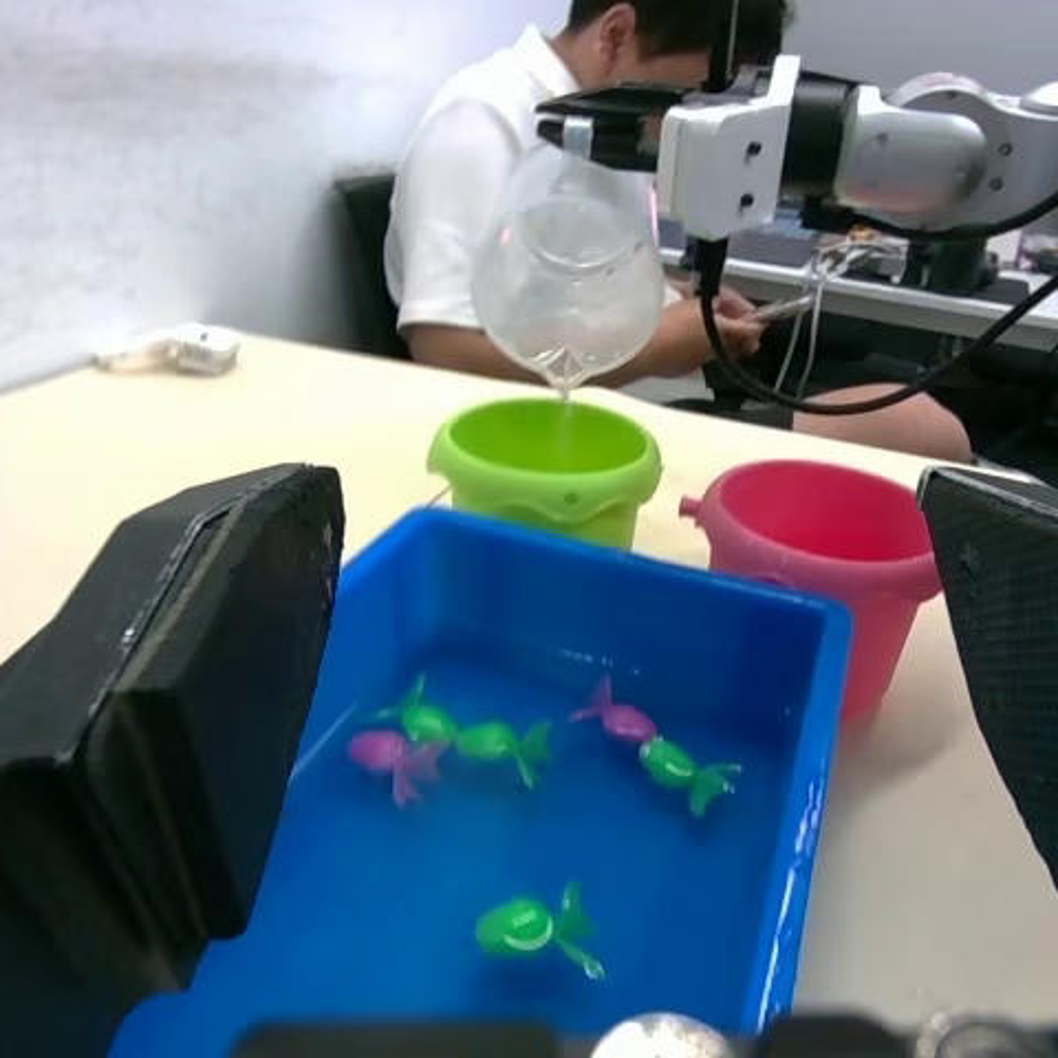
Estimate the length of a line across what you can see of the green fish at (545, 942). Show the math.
Physical span: about 2.9 cm
Edge pixels: (499, 956), (592, 929)
Span in the image = sqrt((592 - 499)^2 + (956 - 929)^2) = 97 px
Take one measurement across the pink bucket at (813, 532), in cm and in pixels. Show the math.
Physical span: about 9.6 cm
Edge pixels: (753, 465), (908, 638)
Span in the image = sqrt((908 - 753)^2 + (638 - 465)^2) = 232 px
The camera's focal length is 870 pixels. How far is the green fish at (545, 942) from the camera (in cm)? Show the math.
Distance from the camera = focal length * physical span / span in the image = 870 * 2.9 / 97 = 26.0 cm
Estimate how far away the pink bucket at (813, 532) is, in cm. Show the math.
Distance from the camera = focal length * physical span / span in the image = 870 * 9.6 / 232 = 36.0 cm
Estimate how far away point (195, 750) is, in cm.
6.2
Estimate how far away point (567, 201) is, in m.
0.374
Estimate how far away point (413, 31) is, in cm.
106.8
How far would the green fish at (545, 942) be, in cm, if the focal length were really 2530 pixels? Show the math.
Distance from the camera = focal length * physical span / span in the image = 2530 * 2.9 / 97 = 75.6 cm
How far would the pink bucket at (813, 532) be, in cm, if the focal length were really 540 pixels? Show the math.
Distance from the camera = focal length * physical span / span in the image = 540 * 9.6 / 232 = 22.3 cm
